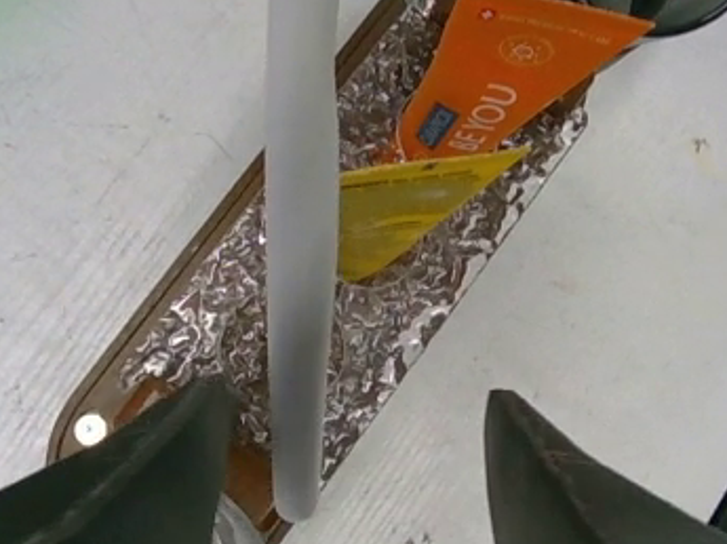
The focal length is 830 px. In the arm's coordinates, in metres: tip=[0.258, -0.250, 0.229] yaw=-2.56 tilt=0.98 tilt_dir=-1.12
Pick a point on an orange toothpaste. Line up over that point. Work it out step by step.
Orange toothpaste: at (515, 49)
Spot straight below the gripper: (276, 386)
Offset right in the picture ≈ 0.047 m
Offset up in the picture ≈ 0.088 m
Picture right, in the arm's axes = (cos(yaw), sin(yaw)) = (cos(-2.56), sin(-2.56)) = (-0.836, -0.549)
Picture up, in the arm's axes = (-sin(yaw), cos(yaw)) = (0.549, -0.836)
Move = offset right × picture right + offset up × picture up = 0.047 × (-0.836, -0.549) + 0.088 × (0.549, -0.836) = (0.009, -0.099) m
Goal = tip + move = (0.258, -0.250) + (0.009, -0.099) = (0.267, -0.349) m
Distance to move = √(0.009² + (-0.099)²) = 0.099 m
Lined up already (within 0.02 m)? 0.099 ≥ 0.02, so no
